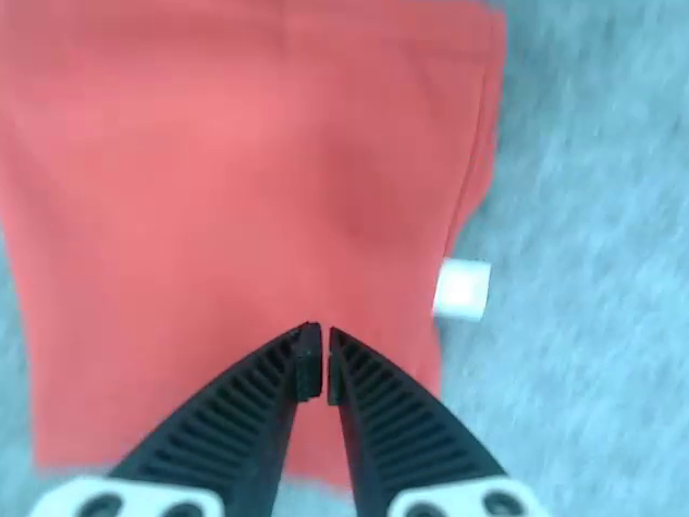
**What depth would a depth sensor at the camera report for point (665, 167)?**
17.9 cm.

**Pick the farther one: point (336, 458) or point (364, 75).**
Point (336, 458).

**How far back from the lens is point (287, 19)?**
15.8 cm.

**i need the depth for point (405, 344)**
19.6 cm.

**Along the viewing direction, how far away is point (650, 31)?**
16.3 cm.

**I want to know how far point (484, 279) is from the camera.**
19.0 cm.

